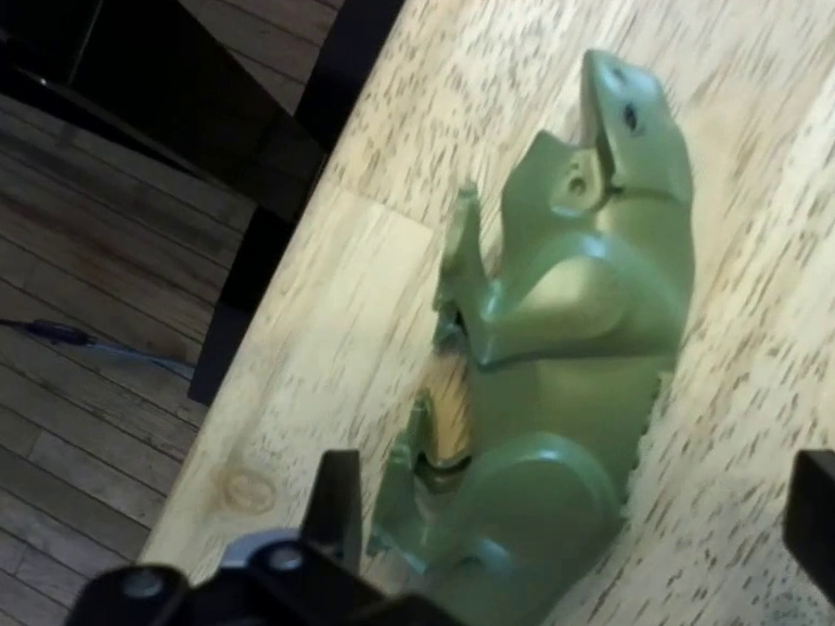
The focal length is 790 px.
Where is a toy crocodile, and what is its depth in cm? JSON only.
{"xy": [502, 515], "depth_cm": 17.0}
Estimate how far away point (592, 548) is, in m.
0.17
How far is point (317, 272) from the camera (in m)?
0.22
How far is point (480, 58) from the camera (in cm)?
20.8
